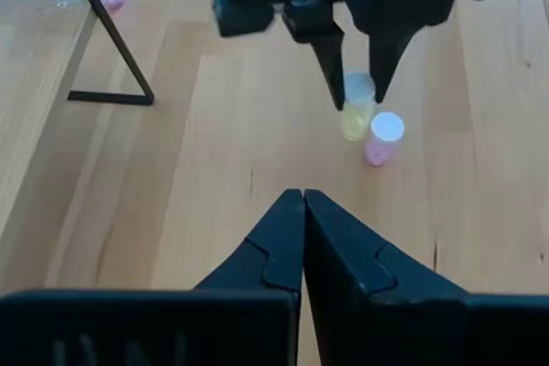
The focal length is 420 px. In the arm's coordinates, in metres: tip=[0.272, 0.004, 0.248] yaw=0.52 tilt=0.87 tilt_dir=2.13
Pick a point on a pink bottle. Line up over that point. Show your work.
Pink bottle: at (381, 136)
Going straight down, the gripper lands at: (291, 320)
Offset right in the image ≈ 0.075 m
Offset up in the image ≈ 0.130 m
Image right, in the arm's axes = (cos(yaw), sin(yaw)) = (cos(0.52), sin(0.52)) = (0.868, 0.497)
Image up, in the arm's axes = (-sin(yaw), cos(yaw)) = (-0.497, 0.868)
Move = offset right × image right + offset up × image up = 0.075 × (0.868, 0.497) + 0.130 × (-0.497, 0.868) = (0.000, 0.150) m
Target = tip + move = (0.272, 0.004) + (0.000, 0.150) = (0.272, 0.154) m
Distance to move = √(0.000² + 0.150²) = 0.150 m
Lined up already (within 0.02 m)? 0.150 ≥ 0.02, so no
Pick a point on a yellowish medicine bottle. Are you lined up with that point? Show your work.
Yellowish medicine bottle: at (356, 114)
Going straight down, the gripper lands at: (291, 320)
Offset right in the image ≈ 0.053 m
Offset up in the image ≈ 0.137 m
Image right, in the arm's axes = (cos(yaw), sin(yaw)) = (cos(0.52), sin(0.52)) = (0.868, 0.497)
Image up, in the arm's axes = (-sin(yaw), cos(yaw)) = (-0.497, 0.868)
Move = offset right × image right + offset up × image up = 0.053 × (0.868, 0.497) + 0.137 × (-0.497, 0.868) = (-0.022, 0.145) m
Target = tip + move = (0.272, 0.004) + (-0.022, 0.145) = (0.250, 0.149) m
Distance to move = √((-0.022)² + 0.145²) = 0.147 m
Lined up (within 0.02 m)? 0.147 ≥ 0.02, so no
